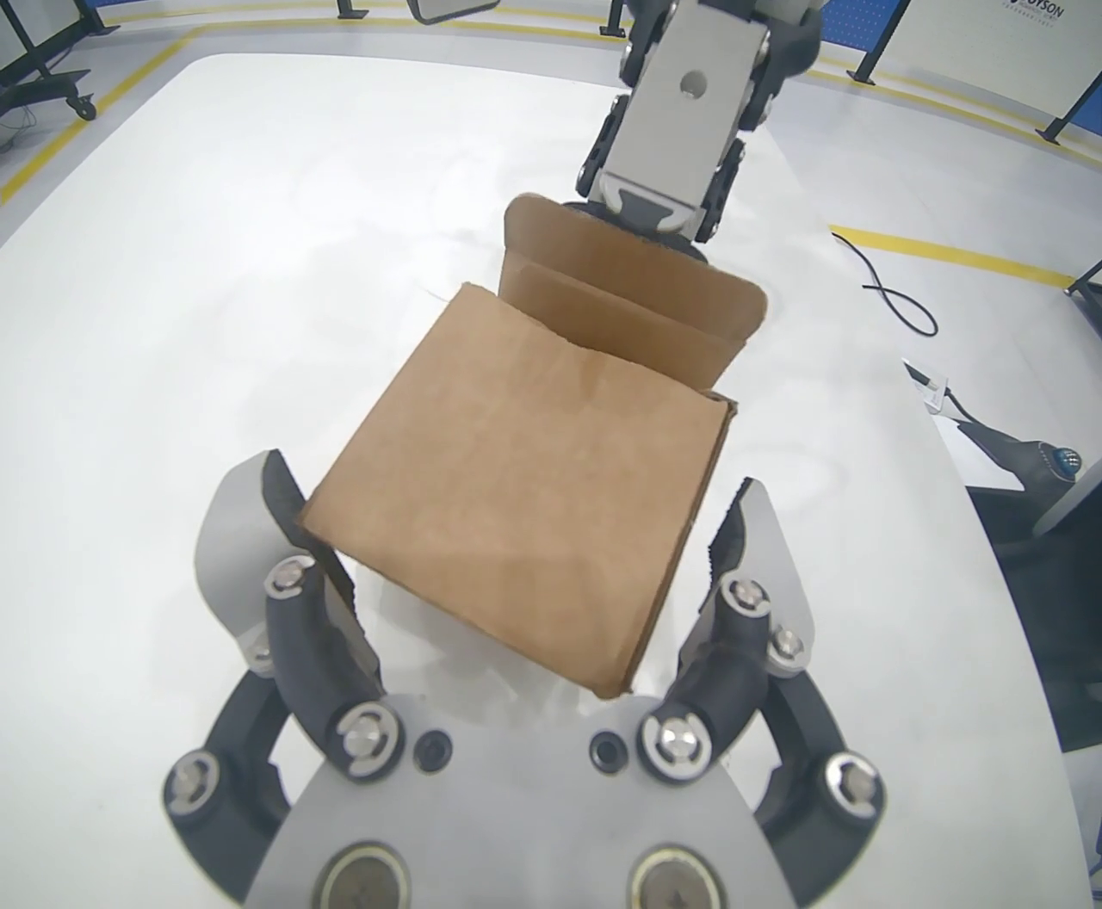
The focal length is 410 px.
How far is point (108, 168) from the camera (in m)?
0.271
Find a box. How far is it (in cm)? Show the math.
Location: (526, 478)
Opposite edges: (416, 348), (698, 502)
Span in pixels = √((698 - 416)² + (502 - 348)²) = 321 px
Actual span ≈ 8.8 cm
Distance from the camera = focal length · actual span / span in pixels = 410 · 8.8 / 321 = 11.2 cm
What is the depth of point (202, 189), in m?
0.266
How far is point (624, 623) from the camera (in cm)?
9.5
